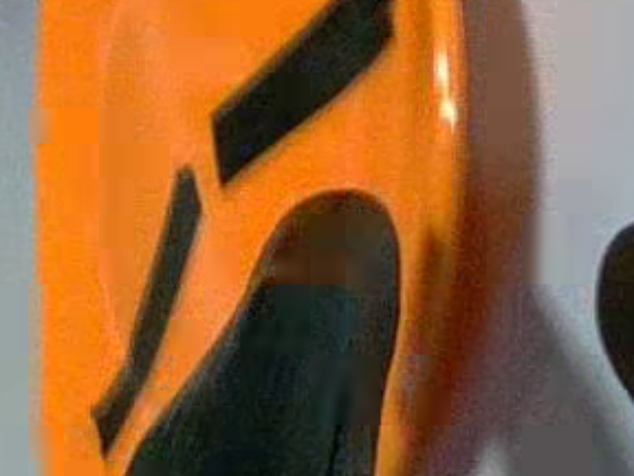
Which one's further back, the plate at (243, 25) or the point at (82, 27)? point at (82, 27)
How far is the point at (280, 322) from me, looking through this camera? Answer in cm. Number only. 7.3
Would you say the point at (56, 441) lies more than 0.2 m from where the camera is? yes
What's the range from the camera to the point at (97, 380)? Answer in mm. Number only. 259
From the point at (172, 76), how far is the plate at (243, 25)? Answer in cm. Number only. 3.9
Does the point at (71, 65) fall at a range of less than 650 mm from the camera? yes
